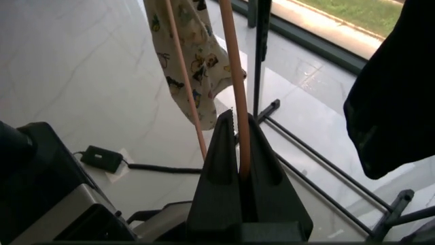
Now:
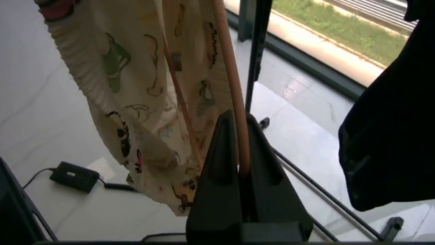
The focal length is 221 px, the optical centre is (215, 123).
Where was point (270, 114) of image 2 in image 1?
[280, 96]
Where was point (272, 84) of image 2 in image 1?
[282, 68]
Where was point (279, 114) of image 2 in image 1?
[289, 96]
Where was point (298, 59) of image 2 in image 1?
[308, 42]
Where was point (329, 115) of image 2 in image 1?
[340, 95]
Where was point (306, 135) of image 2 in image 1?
[316, 114]
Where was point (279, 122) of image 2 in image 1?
[290, 103]
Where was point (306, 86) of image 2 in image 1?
[316, 68]
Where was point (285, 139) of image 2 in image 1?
[296, 119]
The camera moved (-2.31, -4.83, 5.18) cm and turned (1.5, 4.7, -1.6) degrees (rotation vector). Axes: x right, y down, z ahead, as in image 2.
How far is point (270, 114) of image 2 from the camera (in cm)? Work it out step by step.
In image 1: (280, 96)
Lens distortion: small
With the camera's turn undone = (280, 96) rotated by (-1.5, -4.7, 1.6) degrees = (261, 104)
Shift in y = 104 - 114 = -10 px
Pixels from centre = 104 - 123 = -19 px
Depth = (focal length * move down - pixels from centre * move ahead) / shift = (221 * (-4.83) - (-19) * 5.18) / (-10) = (-1067.43 - (-98.42)) / (-10) = -969.01 / (-10) = 96.9 cm
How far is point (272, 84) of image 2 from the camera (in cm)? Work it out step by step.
In image 1: (282, 68)
Lens distortion: small
With the camera's turn undone = (282, 68) rotated by (-1.5, -4.7, 1.6) degrees = (264, 77)
Shift in x = 264 - 272 = -8 px, too small to triangulate
Depth ≈ 102.4 cm
